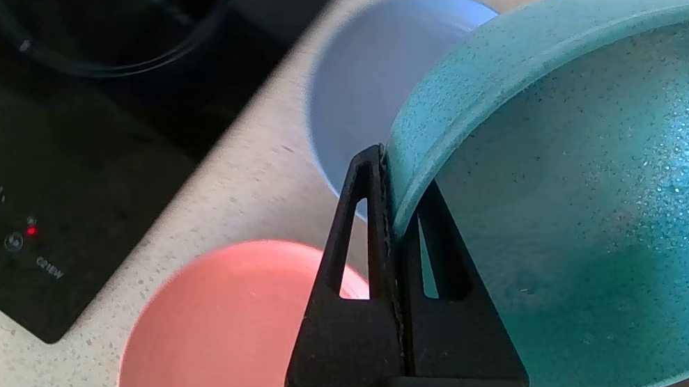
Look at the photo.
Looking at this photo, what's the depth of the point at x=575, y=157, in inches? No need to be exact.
7 in
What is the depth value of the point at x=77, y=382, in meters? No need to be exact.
0.33 m
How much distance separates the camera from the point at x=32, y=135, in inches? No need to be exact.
13 in
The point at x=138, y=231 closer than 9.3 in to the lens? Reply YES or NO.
NO
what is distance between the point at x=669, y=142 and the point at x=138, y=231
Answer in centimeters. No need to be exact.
33 cm
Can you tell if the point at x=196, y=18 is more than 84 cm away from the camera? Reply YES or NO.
NO
